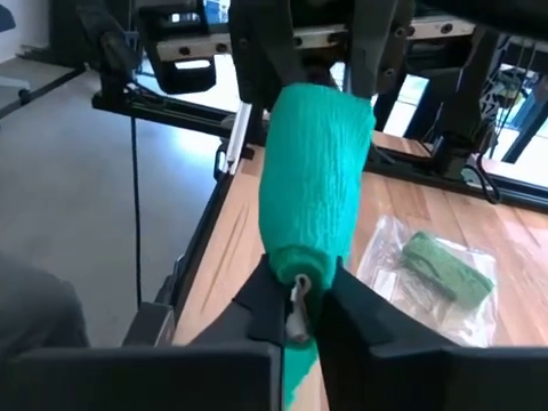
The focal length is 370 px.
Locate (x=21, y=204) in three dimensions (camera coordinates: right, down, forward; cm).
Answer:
(-102.7, -0.2, 145.9)

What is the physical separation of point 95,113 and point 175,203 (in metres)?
0.97

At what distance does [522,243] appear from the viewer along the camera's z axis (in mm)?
577

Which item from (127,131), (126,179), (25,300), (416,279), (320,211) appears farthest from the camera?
(127,131)

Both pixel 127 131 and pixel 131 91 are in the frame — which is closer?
pixel 131 91

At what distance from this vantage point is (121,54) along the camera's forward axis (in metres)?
0.60

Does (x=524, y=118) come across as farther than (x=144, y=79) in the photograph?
Yes

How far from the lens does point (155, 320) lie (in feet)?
0.94

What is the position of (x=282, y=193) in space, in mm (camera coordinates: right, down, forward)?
(2, -3, 96)

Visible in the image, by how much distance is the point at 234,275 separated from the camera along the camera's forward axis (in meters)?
0.41

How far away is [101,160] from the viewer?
5.898ft

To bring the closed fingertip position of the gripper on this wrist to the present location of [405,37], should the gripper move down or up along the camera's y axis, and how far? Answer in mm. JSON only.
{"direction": "up", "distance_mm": 102}

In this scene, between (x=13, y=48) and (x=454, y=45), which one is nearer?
(x=454, y=45)

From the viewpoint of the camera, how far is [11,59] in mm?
2484

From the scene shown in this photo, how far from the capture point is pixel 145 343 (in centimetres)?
27.0

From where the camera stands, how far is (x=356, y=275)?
0.44m

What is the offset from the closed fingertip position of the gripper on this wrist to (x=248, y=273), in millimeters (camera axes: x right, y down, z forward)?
(-37, 58, 308)

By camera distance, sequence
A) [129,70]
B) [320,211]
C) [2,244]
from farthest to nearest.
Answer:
[2,244] > [129,70] > [320,211]

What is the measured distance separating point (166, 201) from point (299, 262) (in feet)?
5.32

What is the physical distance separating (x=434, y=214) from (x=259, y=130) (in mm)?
319

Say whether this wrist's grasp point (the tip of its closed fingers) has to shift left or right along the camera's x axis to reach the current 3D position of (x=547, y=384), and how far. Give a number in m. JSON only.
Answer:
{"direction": "right", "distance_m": 0.019}

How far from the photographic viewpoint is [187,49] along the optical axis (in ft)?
0.63

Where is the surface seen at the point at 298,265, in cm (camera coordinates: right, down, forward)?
(0.6, 1.4, 8.6)

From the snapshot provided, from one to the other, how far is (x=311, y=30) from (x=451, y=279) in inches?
14.38

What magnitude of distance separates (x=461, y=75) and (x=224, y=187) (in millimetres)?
392

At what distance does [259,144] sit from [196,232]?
248mm

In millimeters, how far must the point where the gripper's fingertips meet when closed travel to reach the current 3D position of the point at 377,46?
115
